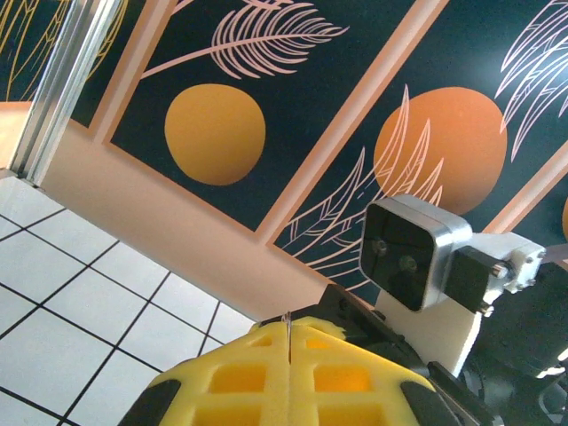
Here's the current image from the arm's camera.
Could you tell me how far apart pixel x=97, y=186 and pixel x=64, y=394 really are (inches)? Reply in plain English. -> Straight-line distance, pixel x=97, y=186 to pixel x=64, y=394: 15.9 in.
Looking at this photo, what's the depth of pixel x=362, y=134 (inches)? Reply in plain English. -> From the lens, pixel x=362, y=134 is about 23.8 in away.
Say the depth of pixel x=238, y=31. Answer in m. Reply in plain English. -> The camera sees pixel x=238, y=31 at a depth of 0.559 m.
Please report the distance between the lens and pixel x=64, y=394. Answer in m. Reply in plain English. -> Pixel x=64, y=394 appears at a camera distance of 0.347 m.
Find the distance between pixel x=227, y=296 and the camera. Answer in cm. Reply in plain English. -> Relative to the camera, pixel x=227, y=296 sits at a depth of 70.9 cm.
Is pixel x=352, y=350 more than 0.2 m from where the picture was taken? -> No
